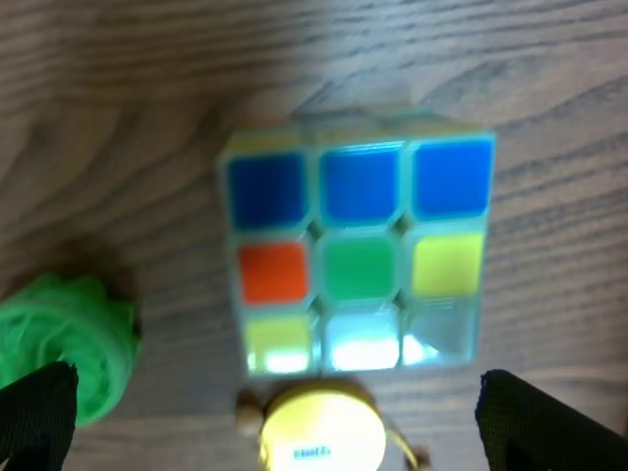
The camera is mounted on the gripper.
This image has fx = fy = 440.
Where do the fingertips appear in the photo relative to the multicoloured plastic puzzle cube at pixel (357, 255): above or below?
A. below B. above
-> A. below
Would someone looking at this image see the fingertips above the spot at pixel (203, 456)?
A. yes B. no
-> A. yes
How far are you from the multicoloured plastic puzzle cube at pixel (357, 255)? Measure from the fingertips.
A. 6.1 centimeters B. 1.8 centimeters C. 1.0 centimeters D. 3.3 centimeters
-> D. 3.3 centimeters
